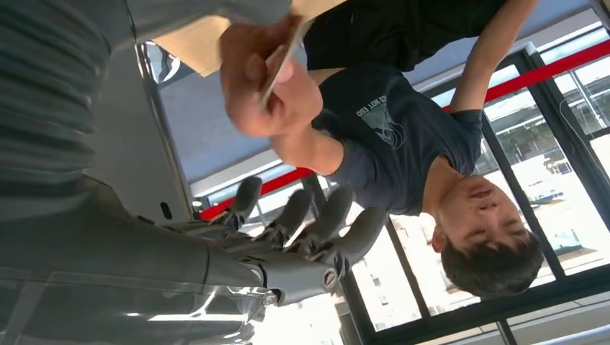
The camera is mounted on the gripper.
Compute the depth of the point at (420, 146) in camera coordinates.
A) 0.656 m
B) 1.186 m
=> A
